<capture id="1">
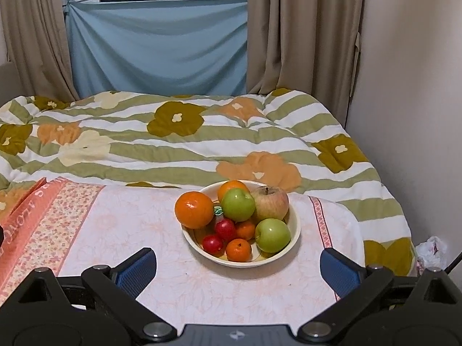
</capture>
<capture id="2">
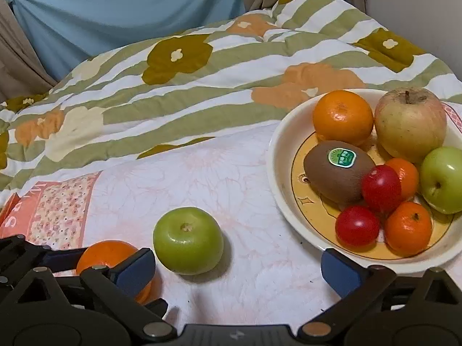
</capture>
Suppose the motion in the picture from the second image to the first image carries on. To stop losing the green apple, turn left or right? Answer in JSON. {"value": "right"}
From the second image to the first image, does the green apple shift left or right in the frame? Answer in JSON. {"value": "right"}
